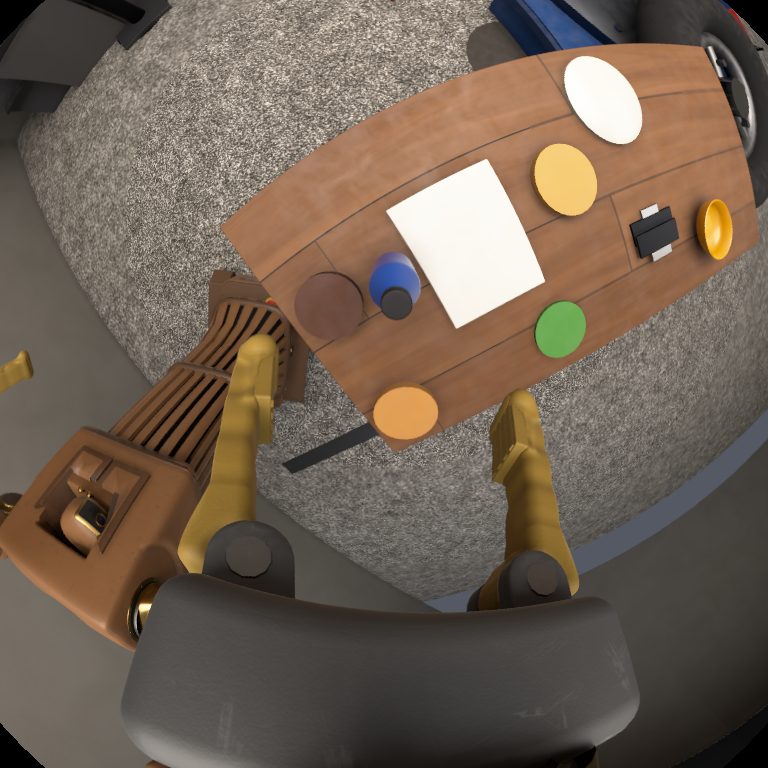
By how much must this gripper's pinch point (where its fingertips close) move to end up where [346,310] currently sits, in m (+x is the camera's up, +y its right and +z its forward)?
(0.106, -0.057, 0.290)

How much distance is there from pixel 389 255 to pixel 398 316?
139mm

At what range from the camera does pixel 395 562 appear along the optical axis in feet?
7.674

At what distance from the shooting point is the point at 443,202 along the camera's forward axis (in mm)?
355

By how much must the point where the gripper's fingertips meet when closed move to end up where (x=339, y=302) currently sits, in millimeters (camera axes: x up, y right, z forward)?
(116, -66, 284)

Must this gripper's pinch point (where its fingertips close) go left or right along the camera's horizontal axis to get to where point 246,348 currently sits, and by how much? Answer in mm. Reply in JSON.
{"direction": "left", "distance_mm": 57}

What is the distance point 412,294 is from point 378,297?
1.33 inches

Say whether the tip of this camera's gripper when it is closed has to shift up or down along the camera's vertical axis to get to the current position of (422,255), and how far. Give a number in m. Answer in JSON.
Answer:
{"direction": "up", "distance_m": 0.177}

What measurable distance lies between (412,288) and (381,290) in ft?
0.103

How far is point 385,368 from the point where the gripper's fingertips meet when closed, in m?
0.358

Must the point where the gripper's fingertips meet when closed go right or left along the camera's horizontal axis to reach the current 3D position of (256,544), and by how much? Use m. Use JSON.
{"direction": "left", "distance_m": 0.029}

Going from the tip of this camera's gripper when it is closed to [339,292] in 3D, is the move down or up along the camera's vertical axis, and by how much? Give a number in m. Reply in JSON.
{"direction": "up", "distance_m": 0.129}

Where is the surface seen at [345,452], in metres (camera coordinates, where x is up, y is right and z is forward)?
(-0.377, -0.212, 1.663)

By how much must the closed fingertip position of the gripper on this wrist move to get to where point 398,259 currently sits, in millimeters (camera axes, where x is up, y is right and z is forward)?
(141, 12, 190)

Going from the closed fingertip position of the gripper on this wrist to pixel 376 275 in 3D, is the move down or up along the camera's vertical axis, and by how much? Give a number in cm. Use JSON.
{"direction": "up", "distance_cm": 11.3}

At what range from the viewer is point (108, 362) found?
1.208 metres

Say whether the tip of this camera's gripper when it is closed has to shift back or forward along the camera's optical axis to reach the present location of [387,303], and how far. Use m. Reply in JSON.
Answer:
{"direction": "forward", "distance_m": 0.122}

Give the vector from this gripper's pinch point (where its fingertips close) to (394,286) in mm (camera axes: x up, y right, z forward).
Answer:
(88, 5, 128)

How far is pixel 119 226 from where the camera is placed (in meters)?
0.990

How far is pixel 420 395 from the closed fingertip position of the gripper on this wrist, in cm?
36.8
